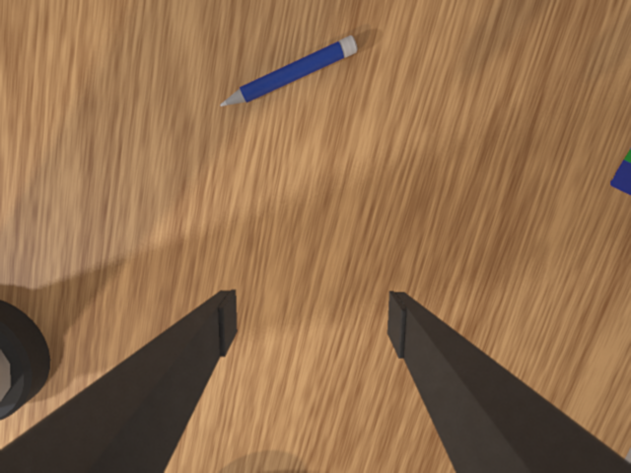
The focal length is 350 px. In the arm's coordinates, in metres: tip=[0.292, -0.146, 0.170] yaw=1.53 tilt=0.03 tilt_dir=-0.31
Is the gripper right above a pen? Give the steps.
Pen: at (293, 71)
Spot straight below the gripper: (314, 248)
Gap right in the image: about -0.013 m
Gap up in the image: about 0.110 m
Image right, in the arm's axes = (cos(yaw), sin(yaw)) = (cos(1.53), sin(1.53)) = (0.041, 0.999)
Image up, in the arm's axes = (-sin(yaw), cos(yaw)) = (-0.999, 0.041)
Move = gap right * image right + gap up * image up = -0.013 * (0.041, 0.999) + 0.110 * (-0.999, 0.041) = (-0.110, -0.008) m
New position = tip + move = (0.292, -0.146) + (-0.110, -0.008) = (0.182, -0.154) m
Distance to move = sqrt((-0.110)^2 + (-0.008)^2) = 0.110 m
Lined up (within 0.02 m)? 0.110 >= 0.02, so no
